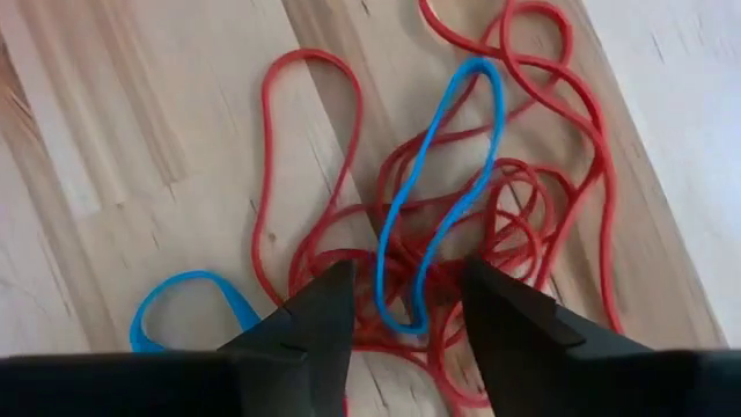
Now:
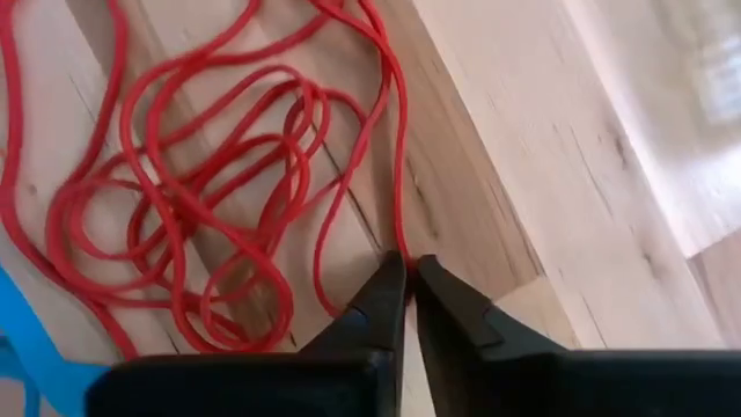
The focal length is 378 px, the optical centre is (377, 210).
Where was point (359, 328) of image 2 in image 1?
on the gripper
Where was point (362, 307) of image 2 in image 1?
on the gripper
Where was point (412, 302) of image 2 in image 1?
on the gripper
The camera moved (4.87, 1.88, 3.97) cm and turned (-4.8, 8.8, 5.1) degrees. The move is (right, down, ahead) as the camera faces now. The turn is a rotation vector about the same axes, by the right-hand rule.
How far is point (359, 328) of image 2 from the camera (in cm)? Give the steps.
Same point in image 1: it moves with the camera, so can't triangulate
Depth by eye ≈ 6.5 cm
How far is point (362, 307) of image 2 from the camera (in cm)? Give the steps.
Same point in image 1: it moves with the camera, so can't triangulate
Depth by eye ≈ 7.4 cm
